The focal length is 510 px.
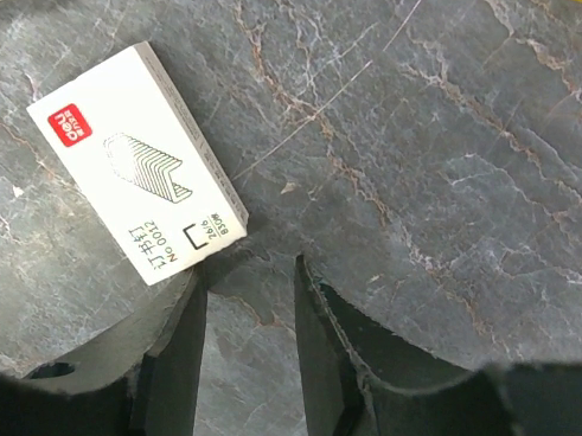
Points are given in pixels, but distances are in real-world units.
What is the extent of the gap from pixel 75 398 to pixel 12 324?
129 millimetres

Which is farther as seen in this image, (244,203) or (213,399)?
(213,399)

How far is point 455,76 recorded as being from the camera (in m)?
0.14

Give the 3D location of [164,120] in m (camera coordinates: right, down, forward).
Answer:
(-0.030, -0.023, 0.119)

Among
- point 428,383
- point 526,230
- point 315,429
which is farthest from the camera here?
point 526,230

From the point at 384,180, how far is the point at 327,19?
0.05 m

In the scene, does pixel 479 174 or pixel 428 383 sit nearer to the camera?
pixel 428 383

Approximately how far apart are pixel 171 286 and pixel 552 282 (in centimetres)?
11.9

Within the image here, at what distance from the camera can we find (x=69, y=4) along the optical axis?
0.12m

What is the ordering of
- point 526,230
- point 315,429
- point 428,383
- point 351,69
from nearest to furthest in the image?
1. point 428,383
2. point 315,429
3. point 351,69
4. point 526,230

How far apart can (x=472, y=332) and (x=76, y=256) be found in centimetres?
12.5

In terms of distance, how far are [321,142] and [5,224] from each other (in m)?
0.09

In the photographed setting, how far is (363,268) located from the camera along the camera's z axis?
157 millimetres

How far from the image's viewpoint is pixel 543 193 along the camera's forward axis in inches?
6.06

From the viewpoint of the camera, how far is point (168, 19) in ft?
0.42

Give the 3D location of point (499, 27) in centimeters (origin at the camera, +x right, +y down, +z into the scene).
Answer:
(5.4, -4.9, 13.6)

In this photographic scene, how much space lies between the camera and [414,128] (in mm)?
143

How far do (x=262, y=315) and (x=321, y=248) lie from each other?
29 mm

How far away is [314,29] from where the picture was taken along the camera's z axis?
131mm

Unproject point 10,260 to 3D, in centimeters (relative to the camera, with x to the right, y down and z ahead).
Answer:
(-8.2, 1.2, 14.4)

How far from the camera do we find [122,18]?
4.94 inches

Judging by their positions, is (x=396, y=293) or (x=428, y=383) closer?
(x=428, y=383)

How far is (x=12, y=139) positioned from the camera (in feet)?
0.43
